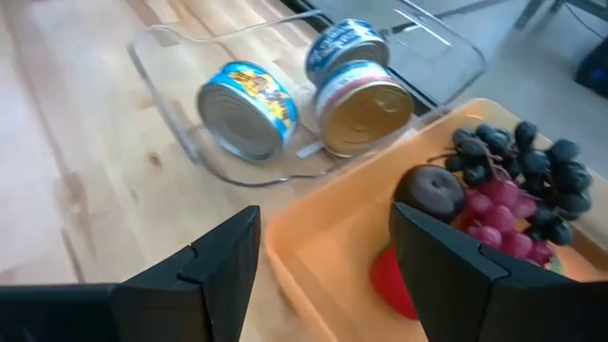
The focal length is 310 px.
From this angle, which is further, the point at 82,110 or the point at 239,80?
the point at 82,110

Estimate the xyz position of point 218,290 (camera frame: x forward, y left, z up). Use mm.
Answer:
(66, 18, -26)

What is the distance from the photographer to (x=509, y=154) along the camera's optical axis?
9.75 inches

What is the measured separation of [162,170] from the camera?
0.919 feet

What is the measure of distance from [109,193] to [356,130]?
22.1cm

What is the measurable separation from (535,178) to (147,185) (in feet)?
1.053

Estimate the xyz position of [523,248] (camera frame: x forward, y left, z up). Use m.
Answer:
(0.220, -0.159, -0.057)

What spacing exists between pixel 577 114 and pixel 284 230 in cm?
237.2

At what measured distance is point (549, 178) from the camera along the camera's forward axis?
9.36 inches

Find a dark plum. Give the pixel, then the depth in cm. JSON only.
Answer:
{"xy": [429, 191], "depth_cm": 23.7}

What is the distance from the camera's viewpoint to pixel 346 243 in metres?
0.256

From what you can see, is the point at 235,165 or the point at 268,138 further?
the point at 235,165

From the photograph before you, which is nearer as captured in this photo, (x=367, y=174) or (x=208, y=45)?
(x=367, y=174)

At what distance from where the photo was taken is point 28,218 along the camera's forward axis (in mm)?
240

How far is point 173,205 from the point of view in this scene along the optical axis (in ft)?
0.856

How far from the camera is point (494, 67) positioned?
205.5 centimetres

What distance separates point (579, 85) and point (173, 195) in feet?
8.866

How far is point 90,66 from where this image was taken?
349mm
